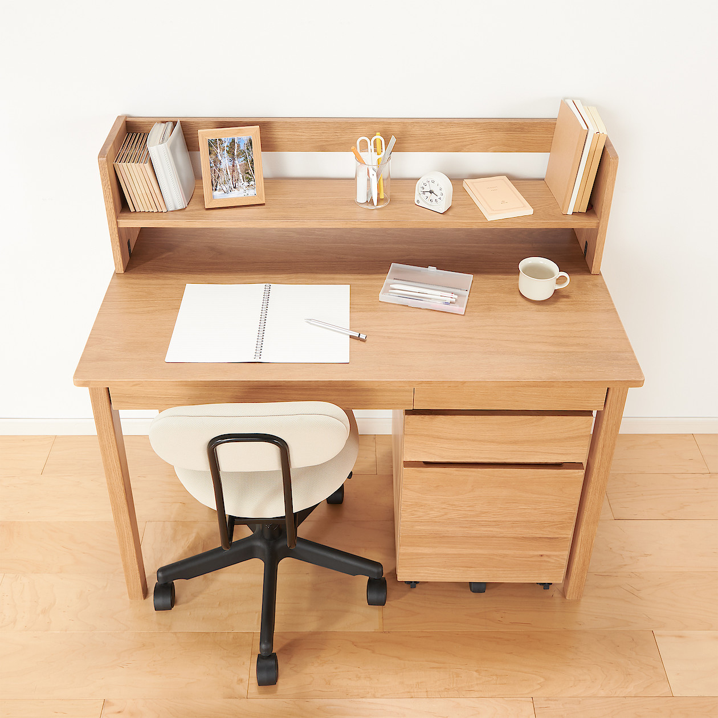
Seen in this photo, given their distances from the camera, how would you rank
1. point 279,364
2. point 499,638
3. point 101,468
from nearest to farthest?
point 279,364 → point 499,638 → point 101,468

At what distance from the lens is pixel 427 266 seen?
6.23 ft

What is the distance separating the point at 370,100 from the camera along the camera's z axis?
6.01ft

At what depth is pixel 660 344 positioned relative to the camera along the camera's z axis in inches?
91.4

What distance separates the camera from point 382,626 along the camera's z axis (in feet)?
6.30

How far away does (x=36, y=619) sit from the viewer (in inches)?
75.7

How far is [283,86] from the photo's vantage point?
1.81 metres

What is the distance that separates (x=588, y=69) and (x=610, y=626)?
1427mm

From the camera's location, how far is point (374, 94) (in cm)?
182

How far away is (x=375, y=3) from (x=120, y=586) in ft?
5.39

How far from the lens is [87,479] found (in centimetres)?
233

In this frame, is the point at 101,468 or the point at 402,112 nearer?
the point at 402,112

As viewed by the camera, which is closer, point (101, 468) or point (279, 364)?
point (279, 364)

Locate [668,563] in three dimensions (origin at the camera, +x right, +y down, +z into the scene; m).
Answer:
(0.89, 0.59, 2.10)

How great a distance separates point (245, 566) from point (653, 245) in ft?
4.87

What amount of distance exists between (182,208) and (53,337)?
0.78 meters

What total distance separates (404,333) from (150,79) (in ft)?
2.93

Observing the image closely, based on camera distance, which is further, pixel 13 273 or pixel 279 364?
pixel 13 273

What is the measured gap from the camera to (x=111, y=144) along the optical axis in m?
1.72

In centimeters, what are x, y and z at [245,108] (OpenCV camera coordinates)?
(-29, -63, 185)

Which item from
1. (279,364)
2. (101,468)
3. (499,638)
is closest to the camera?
(279,364)

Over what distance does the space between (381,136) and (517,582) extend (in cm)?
125

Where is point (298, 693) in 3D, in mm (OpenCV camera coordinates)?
(-147, 812, 1772)
